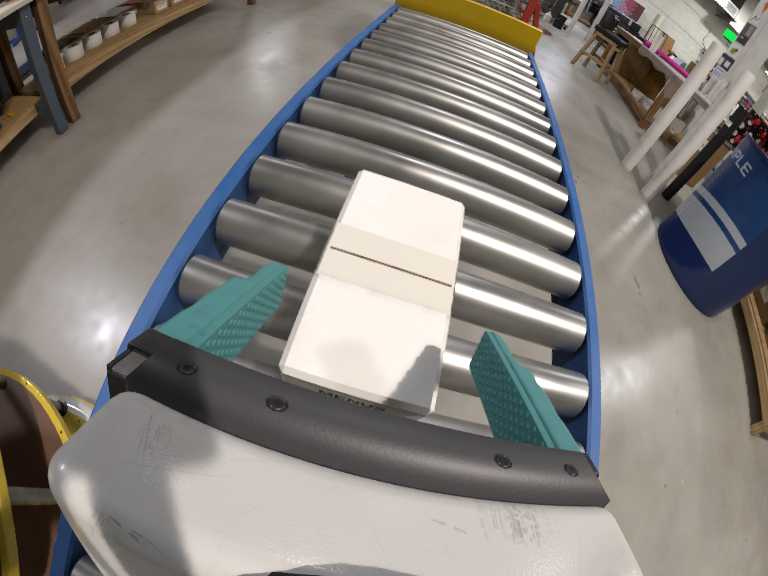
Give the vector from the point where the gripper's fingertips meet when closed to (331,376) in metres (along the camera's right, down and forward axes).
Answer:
(-0.030, 0.036, 0.015)

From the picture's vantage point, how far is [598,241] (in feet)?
5.492

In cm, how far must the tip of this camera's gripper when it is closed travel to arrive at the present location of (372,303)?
4.6

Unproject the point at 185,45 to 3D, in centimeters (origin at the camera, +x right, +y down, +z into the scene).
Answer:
(-152.7, -186.6, 190.7)

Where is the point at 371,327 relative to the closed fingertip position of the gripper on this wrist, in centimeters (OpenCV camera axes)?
(-0.7, 0.9, 3.7)

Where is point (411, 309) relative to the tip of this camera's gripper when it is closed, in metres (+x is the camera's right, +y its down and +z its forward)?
(0.020, -0.002, 0.050)

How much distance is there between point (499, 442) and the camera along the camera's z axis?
74 millimetres

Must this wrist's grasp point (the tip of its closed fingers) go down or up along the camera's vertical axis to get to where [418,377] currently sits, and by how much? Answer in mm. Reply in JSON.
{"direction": "down", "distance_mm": 39}

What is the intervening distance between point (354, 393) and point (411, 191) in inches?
6.96

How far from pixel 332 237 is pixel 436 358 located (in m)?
0.113

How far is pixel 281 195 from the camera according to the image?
1.193ft

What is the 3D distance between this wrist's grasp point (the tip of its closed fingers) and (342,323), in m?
0.043

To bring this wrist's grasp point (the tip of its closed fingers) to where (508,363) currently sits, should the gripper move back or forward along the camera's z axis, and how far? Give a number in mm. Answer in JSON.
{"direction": "back", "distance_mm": 34}

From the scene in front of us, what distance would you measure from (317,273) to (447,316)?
0.094 m

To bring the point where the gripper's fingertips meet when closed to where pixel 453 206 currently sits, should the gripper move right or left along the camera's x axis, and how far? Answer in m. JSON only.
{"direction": "right", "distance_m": 0.062}

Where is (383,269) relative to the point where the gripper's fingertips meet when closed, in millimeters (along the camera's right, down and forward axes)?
(1, -30, 60)

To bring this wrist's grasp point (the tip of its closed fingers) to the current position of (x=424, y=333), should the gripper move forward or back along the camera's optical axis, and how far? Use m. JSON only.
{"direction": "forward", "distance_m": 0.043}

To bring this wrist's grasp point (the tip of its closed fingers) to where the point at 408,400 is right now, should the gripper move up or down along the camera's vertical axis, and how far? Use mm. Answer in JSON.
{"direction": "down", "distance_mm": 52}

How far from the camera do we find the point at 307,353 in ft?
0.669

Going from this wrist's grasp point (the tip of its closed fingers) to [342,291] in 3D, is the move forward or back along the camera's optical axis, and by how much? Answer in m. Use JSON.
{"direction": "forward", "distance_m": 0.045}
